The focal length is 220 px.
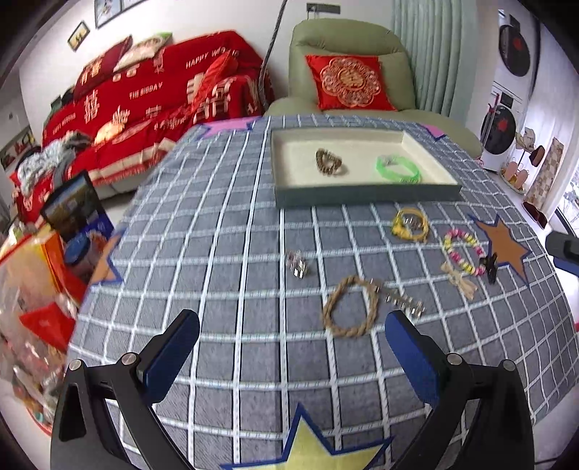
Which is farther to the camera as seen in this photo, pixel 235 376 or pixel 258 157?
pixel 258 157

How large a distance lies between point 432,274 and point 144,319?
310 mm

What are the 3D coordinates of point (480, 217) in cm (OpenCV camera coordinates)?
(30.5, -5.0, 26.5)

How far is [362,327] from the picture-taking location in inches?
6.91

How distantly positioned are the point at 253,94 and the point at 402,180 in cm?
83.5

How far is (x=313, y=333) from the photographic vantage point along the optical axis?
17.9cm

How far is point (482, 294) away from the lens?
18.5 centimetres

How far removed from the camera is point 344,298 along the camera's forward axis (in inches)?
7.83

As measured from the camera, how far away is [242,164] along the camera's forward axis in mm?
361

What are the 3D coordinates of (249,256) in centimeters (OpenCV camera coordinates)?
(-4.5, 0.9, 23.4)

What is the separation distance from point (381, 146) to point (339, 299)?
353mm

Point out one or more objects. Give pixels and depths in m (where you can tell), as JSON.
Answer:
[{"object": "ring", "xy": [297, 266]}, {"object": "rope bracelet", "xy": [349, 307]}, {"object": "matt woven cloth", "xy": [232, 231], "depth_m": 0.257}, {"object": "tray", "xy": [366, 197], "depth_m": 0.272}]

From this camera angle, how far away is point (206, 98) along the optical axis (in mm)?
754

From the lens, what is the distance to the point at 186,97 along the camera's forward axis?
1.14m

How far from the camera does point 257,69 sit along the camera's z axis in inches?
44.10

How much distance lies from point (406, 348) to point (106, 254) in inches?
13.87

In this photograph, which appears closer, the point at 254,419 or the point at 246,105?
the point at 254,419

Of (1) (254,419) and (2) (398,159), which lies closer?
(1) (254,419)
